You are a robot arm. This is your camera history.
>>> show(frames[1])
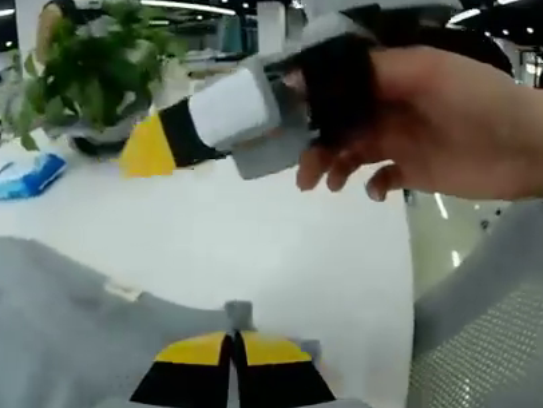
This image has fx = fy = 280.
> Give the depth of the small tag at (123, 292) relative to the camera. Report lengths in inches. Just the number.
8.3
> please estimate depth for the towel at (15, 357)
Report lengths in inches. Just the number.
4.4
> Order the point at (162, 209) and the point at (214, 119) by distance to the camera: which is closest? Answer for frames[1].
point at (214, 119)
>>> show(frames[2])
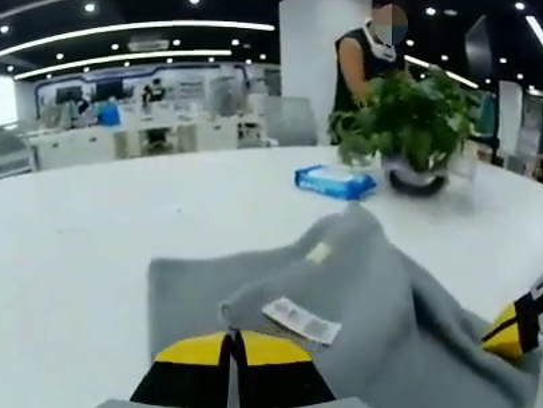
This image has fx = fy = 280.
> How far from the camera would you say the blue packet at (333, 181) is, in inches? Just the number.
23.7
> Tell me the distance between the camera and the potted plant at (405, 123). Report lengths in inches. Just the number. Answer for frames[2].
22.1
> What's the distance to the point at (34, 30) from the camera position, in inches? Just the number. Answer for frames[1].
79.3
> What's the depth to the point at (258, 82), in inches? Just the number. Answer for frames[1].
3.5
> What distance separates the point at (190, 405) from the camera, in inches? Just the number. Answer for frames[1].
2.2
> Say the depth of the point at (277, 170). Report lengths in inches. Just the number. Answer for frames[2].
31.8
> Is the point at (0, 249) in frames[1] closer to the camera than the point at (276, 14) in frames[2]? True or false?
True.
